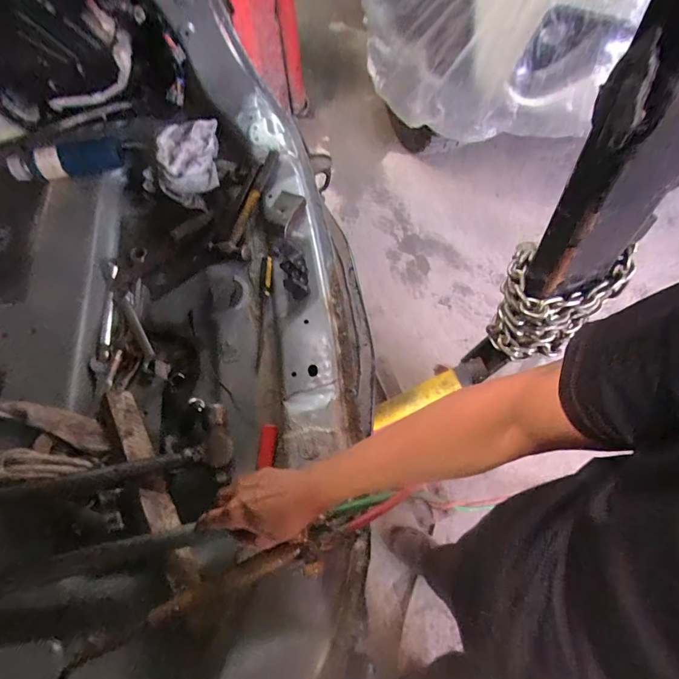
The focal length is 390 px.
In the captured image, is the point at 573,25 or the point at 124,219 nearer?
the point at 124,219

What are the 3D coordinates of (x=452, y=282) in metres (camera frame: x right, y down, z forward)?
(0.472, -0.237, 1.628)

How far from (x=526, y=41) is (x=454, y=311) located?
97.3 cm

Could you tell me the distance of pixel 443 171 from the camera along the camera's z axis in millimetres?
1951

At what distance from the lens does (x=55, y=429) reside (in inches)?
24.42

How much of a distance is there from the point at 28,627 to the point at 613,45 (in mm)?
1989

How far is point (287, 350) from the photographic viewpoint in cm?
64.0

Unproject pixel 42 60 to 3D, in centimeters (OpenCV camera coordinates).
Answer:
(-65.9, -62.0, 86.4)

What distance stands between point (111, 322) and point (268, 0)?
1.601 metres

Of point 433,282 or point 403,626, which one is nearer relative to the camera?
point 403,626

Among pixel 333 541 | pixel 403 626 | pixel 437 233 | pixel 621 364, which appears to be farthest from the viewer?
pixel 437 233

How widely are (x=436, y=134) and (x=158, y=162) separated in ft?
3.999

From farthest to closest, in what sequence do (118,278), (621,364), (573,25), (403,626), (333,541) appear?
(573,25) → (403,626) → (118,278) → (333,541) → (621,364)

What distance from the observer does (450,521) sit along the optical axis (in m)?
1.193

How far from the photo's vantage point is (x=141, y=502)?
0.544 meters

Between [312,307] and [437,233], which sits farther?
[437,233]

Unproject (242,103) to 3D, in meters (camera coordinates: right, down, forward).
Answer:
(-0.220, -0.535, 0.883)

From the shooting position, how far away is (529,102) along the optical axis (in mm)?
1323

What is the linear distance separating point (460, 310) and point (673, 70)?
1.287m

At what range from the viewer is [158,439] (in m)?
0.624

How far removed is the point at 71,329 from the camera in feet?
2.476

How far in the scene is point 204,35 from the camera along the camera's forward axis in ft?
2.737

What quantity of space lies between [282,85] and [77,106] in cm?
123.9
